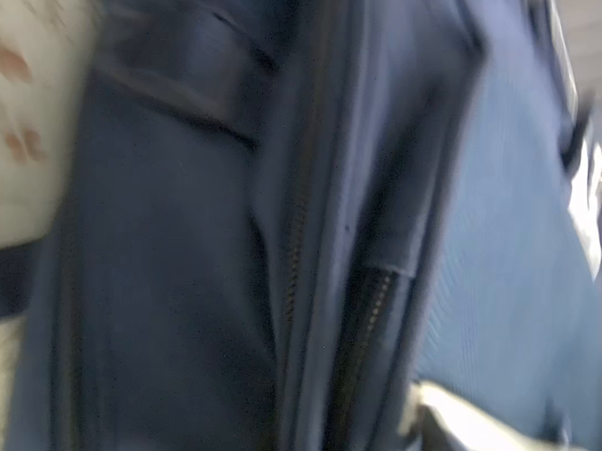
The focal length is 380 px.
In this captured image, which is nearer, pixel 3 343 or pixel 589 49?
pixel 3 343

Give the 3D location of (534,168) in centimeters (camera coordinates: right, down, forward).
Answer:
(9.2, -2.1, 13.9)

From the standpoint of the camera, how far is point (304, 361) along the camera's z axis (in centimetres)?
8.1

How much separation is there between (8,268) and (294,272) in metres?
0.107

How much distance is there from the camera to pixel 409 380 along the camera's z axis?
80mm

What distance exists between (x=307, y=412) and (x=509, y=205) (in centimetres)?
9.6

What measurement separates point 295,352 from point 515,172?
99 mm

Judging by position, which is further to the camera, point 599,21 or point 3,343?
point 599,21

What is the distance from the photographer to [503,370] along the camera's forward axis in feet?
0.432

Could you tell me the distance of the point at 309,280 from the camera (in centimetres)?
8.6

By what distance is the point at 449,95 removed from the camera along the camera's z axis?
0.097 meters

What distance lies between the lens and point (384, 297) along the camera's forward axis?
8.5 cm

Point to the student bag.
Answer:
(189, 282)

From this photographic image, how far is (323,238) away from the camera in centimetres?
8.7

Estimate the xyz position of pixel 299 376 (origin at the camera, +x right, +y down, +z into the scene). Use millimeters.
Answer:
(0, 29, 81)

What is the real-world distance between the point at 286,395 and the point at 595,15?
0.579 meters

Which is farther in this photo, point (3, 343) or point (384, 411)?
point (3, 343)

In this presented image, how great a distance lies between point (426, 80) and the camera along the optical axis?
3.88 inches
